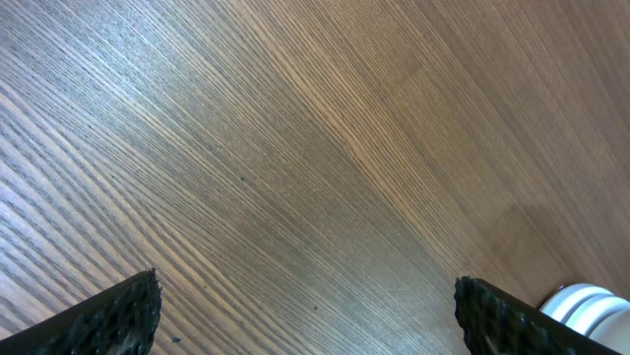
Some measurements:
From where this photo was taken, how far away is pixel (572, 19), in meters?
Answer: roughly 0.33 meters
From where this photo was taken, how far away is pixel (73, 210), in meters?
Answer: roughly 0.18 meters
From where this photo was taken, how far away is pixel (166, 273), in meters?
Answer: roughly 0.20 meters
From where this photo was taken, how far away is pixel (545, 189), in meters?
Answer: roughly 0.32 meters
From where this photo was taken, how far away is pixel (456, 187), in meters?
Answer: roughly 0.28 meters
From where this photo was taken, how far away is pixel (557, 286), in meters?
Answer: roughly 0.33 meters
